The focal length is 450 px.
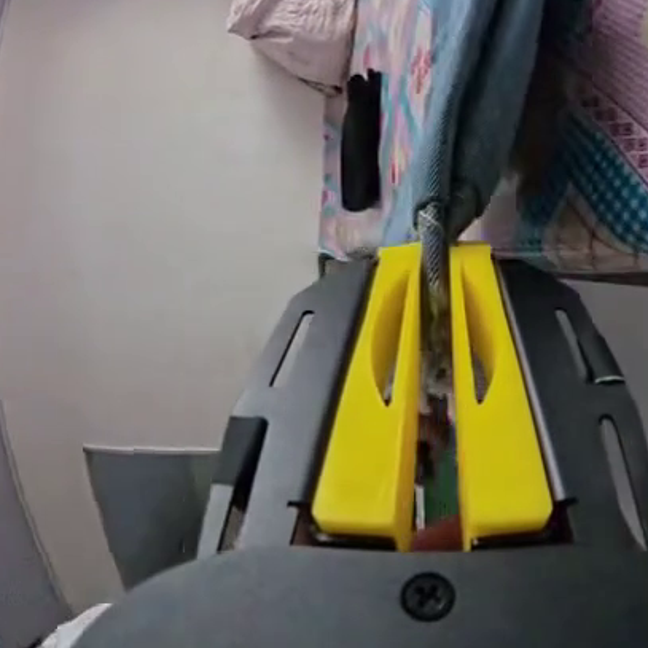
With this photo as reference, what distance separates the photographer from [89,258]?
236.2 cm

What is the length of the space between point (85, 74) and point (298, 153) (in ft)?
4.350

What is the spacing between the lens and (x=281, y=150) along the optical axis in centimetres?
234.0

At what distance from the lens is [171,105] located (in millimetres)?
2233

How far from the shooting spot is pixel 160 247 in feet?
7.835

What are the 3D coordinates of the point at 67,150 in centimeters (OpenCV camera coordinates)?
(-146.9, -88.1, 223.8)

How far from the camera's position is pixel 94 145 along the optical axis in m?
2.246

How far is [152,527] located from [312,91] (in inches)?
106.93

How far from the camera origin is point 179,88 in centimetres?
221.5

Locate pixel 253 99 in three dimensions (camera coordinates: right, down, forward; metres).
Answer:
(-0.426, -1.182, 2.262)

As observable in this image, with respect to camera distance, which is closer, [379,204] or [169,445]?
[379,204]

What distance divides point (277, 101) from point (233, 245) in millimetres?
816

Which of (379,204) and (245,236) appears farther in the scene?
(245,236)

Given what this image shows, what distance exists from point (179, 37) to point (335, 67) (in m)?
0.946

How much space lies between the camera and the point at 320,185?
7.890 ft

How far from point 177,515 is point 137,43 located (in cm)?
267.5

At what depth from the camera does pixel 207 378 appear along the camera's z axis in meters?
2.555

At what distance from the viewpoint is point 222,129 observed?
7.509 ft

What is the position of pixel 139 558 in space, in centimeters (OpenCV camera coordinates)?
(-123.9, 148.7, 265.9)

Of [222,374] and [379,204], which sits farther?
[222,374]

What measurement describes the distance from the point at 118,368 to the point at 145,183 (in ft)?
3.322
